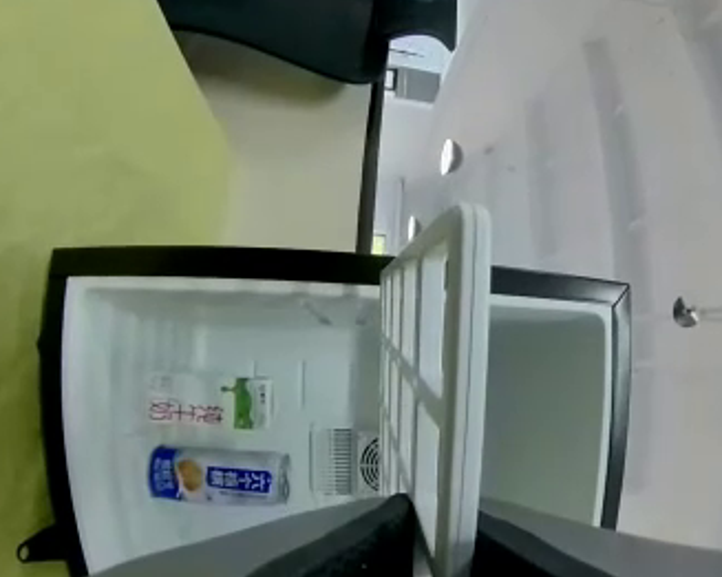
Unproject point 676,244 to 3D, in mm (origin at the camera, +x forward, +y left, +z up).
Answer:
(1821, -2319, 414)

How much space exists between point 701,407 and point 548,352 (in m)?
2.541

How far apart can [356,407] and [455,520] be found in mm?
347

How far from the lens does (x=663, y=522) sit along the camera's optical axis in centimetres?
150.2

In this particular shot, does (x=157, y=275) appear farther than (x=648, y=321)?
No

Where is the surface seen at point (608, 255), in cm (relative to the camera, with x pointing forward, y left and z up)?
(240.8, -212.0, 34.7)

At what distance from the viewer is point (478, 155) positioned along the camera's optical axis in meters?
3.777

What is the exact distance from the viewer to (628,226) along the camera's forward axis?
90.00 inches

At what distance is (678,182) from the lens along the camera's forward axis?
72.55 inches

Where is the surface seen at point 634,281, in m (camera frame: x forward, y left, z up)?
(2.155, -2.203, 0.114)

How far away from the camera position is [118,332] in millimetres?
253

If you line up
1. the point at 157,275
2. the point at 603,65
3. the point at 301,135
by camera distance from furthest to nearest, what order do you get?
the point at 603,65 → the point at 301,135 → the point at 157,275

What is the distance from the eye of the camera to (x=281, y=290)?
217 millimetres

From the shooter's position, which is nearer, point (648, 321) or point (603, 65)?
point (648, 321)

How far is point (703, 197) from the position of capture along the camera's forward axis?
1.645m

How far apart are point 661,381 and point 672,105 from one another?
2301 millimetres

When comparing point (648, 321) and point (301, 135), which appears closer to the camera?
point (301, 135)

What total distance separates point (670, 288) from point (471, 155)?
2.752 m

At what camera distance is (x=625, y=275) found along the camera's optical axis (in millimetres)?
2247

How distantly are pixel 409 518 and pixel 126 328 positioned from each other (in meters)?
0.277

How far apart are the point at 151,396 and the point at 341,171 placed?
0.514m

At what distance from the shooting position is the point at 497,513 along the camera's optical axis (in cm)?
7.6

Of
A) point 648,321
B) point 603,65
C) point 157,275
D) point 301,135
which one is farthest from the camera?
point 603,65
